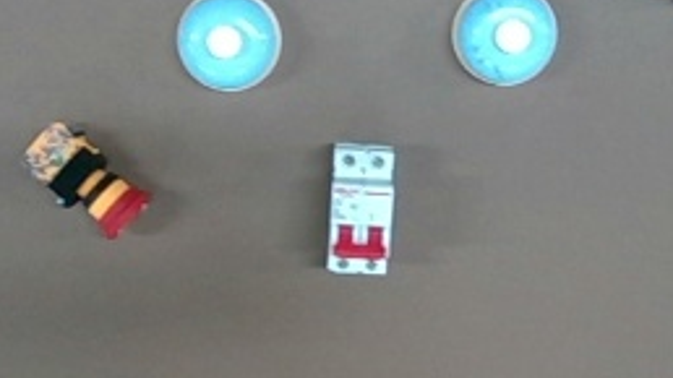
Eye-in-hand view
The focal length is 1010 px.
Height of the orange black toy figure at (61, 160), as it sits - 4 cm
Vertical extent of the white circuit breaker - 7 cm
